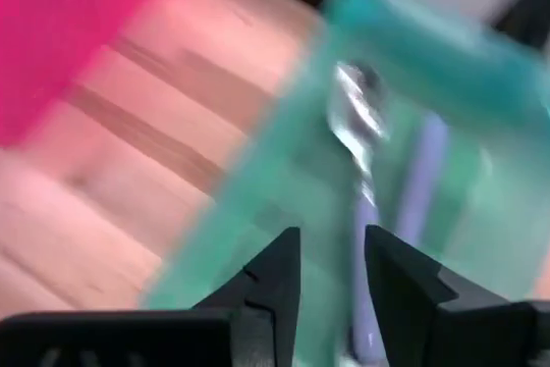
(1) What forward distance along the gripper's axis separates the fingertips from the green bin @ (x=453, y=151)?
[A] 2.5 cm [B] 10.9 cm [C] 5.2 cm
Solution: [B] 10.9 cm
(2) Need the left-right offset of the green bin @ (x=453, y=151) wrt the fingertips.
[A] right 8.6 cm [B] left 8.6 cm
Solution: [A] right 8.6 cm
